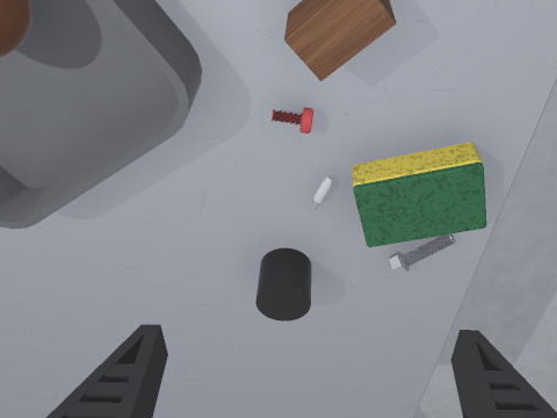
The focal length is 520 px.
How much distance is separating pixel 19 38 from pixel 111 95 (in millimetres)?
78

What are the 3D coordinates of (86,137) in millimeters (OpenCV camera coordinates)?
(-152, -57, 425)

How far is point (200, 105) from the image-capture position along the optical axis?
0.40 m

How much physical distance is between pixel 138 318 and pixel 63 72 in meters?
0.28

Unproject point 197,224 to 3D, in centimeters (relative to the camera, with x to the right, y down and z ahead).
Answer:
(-7.3, 1.4, 48.1)

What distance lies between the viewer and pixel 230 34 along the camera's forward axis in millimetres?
367

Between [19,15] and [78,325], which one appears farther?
[78,325]

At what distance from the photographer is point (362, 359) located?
0.59 metres

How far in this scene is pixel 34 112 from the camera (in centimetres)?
41.4

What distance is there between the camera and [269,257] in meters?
0.49

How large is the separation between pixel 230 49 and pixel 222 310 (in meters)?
0.29

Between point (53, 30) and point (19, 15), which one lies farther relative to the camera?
point (53, 30)

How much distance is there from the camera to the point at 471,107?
388 mm

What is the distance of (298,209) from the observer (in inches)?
18.18

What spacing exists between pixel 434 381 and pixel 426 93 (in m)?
1.70

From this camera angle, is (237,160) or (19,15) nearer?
(19,15)

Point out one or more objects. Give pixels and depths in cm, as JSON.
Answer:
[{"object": "block", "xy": [335, 30], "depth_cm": 30.9}, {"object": "sponge", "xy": [420, 195], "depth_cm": 40.0}, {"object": "bolt", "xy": [296, 119], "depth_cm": 39.1}, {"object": "cylinder", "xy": [284, 285], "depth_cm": 45.6}, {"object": "plug", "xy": [323, 192], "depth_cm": 43.6}]

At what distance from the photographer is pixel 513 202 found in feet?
4.39
